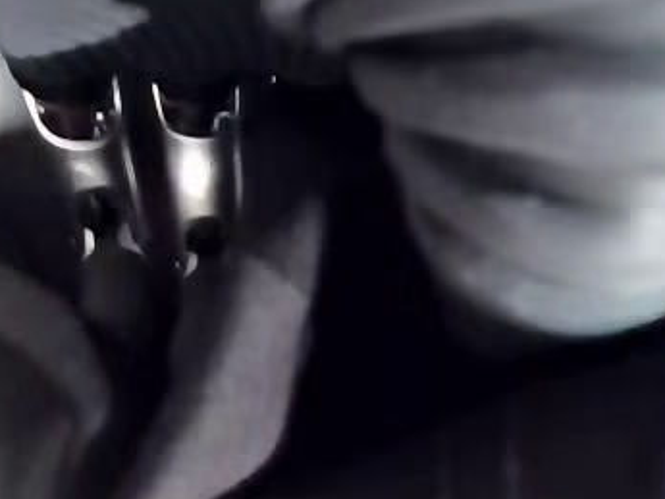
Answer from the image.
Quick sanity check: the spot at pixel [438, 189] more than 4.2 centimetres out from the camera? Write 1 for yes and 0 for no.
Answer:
1
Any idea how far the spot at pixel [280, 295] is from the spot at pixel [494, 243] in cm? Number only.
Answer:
2.5
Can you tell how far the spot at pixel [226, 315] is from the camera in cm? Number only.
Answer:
7.1
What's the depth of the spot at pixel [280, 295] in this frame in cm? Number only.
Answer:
7.2
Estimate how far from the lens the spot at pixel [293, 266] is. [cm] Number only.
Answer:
7.4
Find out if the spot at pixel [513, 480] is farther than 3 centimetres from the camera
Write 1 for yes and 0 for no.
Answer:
1
